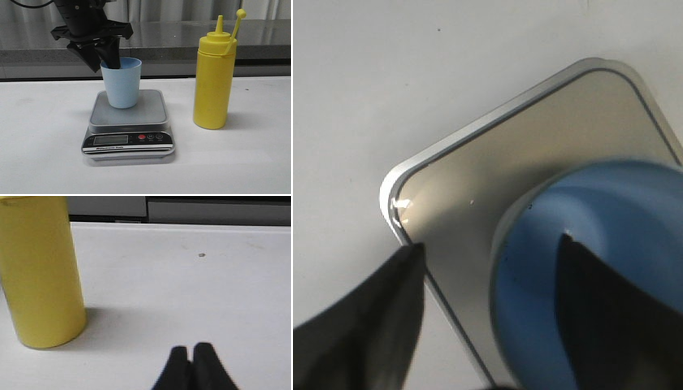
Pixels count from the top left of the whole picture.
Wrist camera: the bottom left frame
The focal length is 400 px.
remaining gripper advance to the bottle @ x=31, y=259: 18.9 centimetres.
side offset from the jaws to the bottle @ x=31, y=259: Left 12.6 centimetres.
